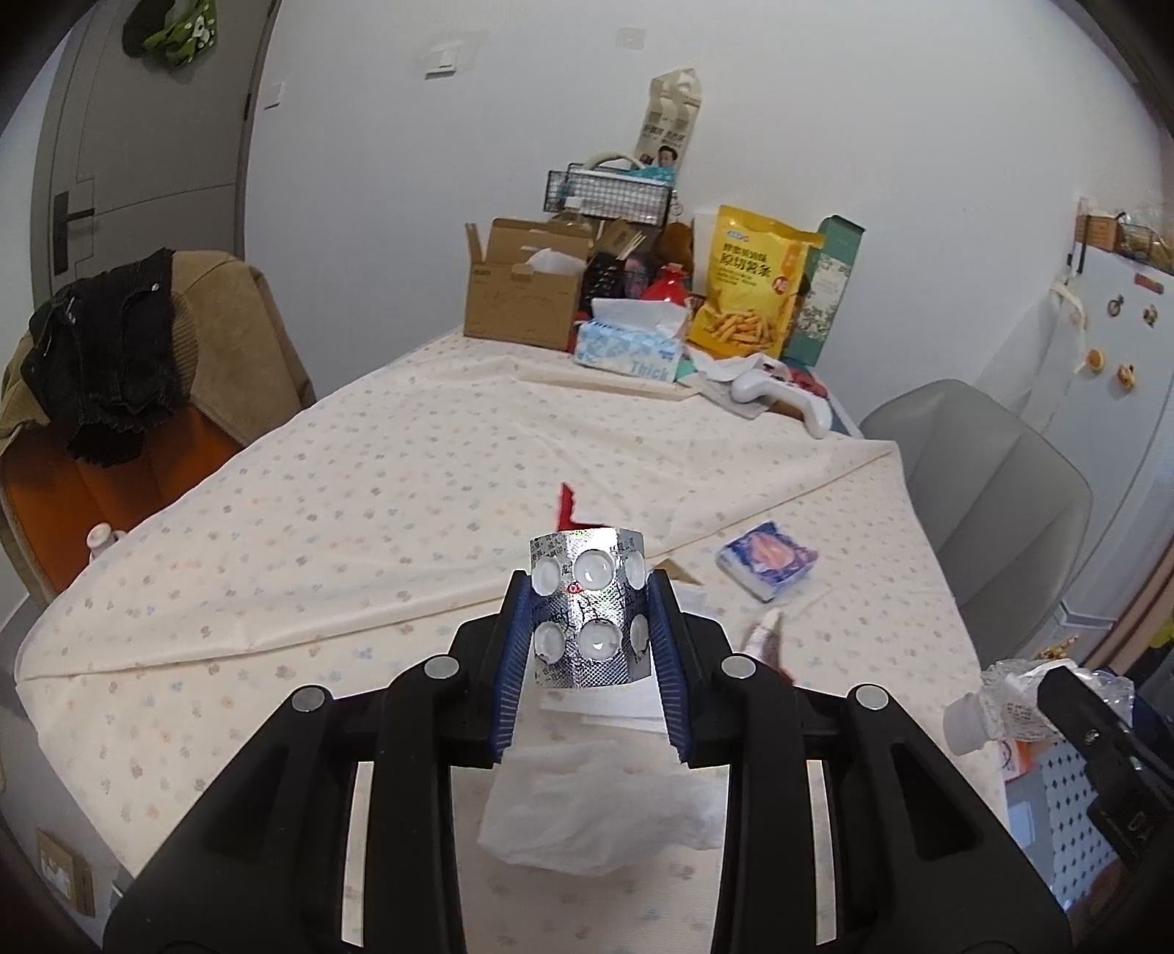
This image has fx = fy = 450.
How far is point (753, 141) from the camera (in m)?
0.767
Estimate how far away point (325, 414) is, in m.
0.389
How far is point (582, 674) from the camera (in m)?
0.107
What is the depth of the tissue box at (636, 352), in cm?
59.1
